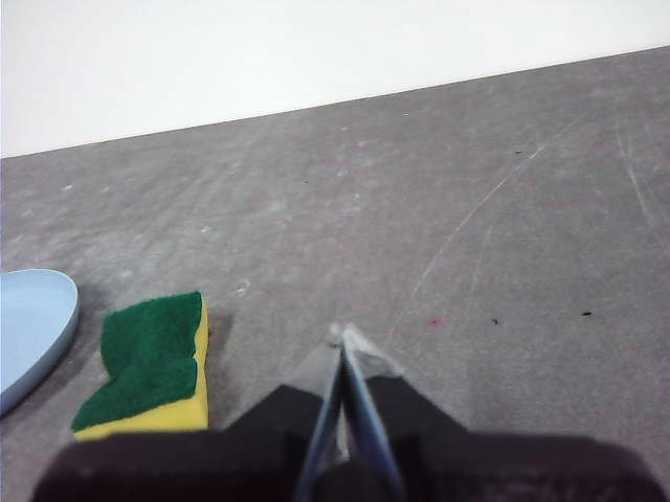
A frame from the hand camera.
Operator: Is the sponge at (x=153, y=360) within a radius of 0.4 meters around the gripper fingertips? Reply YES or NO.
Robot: YES
